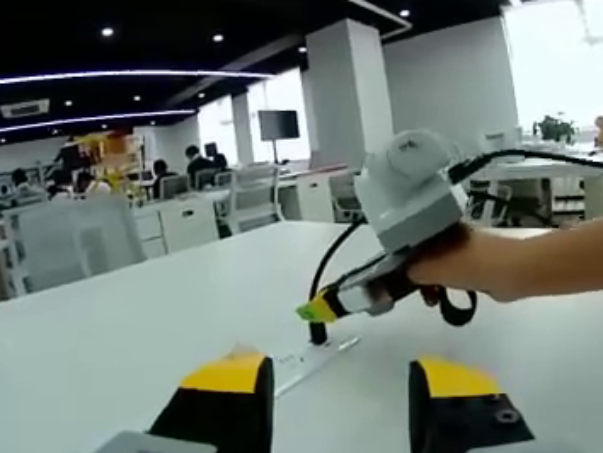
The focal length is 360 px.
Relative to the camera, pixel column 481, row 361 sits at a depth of 271mm.
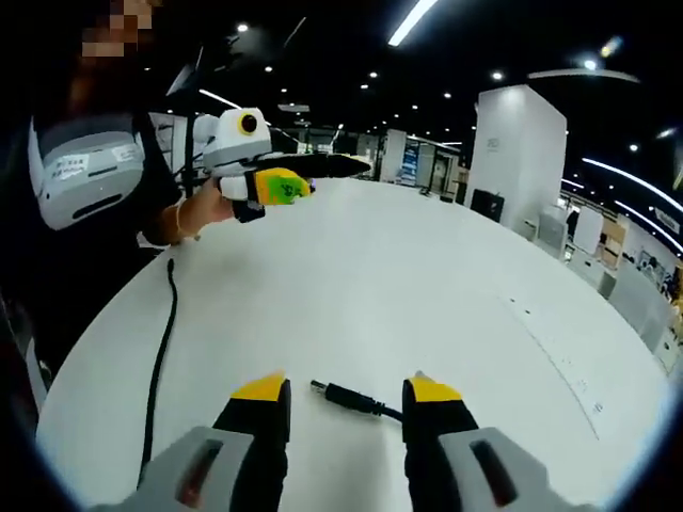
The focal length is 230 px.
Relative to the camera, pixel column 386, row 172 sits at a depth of 5811mm.
